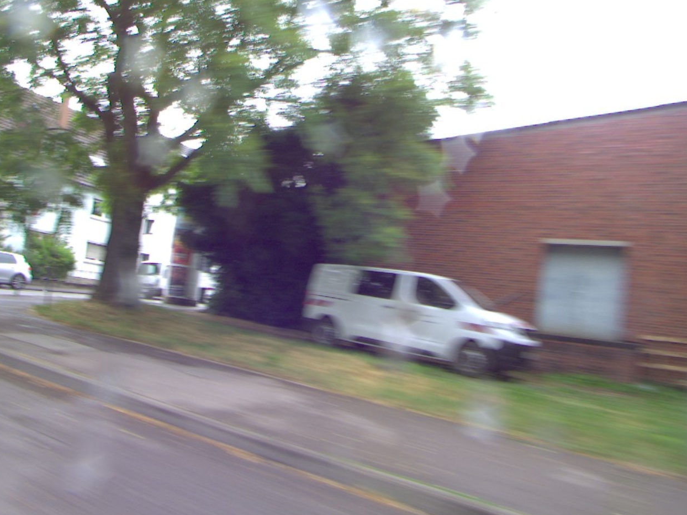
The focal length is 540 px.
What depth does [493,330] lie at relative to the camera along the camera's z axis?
1029cm

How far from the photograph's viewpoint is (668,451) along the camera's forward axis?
6.66m

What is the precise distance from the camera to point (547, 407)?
8.15 metres

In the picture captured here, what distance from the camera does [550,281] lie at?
13957mm

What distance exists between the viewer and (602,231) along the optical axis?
13258mm

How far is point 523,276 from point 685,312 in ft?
11.1

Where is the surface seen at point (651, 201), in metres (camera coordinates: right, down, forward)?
(6.92, -1.19, 12.93)

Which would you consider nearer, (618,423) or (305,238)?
(618,423)

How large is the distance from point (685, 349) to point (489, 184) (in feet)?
18.7

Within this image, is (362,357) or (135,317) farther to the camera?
(135,317)

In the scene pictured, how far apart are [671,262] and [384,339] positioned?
6.64 metres

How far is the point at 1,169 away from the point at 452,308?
31.6ft

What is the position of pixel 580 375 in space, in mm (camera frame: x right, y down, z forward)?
(5045, 2428, 11949)

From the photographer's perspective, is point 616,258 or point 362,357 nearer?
point 362,357

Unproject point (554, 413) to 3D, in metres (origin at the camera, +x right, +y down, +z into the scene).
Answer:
(2.86, 2.05, 7.58)

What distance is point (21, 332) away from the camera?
30.8 feet

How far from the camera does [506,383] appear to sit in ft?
34.9

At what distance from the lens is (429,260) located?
592 inches

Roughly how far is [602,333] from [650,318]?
1.07 meters

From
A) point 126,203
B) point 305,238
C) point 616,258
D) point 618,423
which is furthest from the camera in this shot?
point 305,238

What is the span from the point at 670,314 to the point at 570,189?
351cm

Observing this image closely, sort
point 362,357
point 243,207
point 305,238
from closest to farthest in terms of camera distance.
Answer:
point 362,357 → point 305,238 → point 243,207

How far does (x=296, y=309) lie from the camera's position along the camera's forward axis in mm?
16190
